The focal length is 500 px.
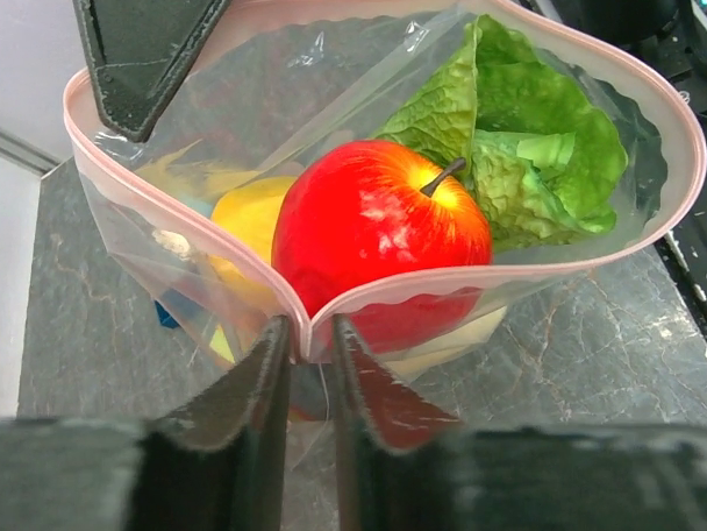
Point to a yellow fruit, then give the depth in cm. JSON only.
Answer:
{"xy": [248, 217], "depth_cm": 20.2}

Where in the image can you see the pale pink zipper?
(559, 267)

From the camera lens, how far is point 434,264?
6.44 inches

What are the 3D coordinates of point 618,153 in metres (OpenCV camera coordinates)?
(0.092, -0.039, 0.182)

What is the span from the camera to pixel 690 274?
1.092 feet

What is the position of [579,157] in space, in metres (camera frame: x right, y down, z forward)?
(0.082, -0.039, 0.189)

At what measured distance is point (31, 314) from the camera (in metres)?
0.65

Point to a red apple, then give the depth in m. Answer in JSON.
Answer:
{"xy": [380, 217], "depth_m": 0.163}

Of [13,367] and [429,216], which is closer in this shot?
[429,216]

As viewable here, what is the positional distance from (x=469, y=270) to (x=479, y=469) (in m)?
0.13

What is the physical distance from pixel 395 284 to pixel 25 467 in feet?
0.40

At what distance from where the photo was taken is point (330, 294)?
164mm

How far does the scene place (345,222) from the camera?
0.16 meters

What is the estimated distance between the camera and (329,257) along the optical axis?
16.3 cm

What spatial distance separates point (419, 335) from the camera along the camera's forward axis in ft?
0.58

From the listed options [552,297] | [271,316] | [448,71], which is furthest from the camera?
[552,297]

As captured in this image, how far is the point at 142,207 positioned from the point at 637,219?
0.16 m

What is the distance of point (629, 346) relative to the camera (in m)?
0.34

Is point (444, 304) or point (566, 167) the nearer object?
point (444, 304)

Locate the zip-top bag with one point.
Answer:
(154, 234)

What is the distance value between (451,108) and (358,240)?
0.200ft
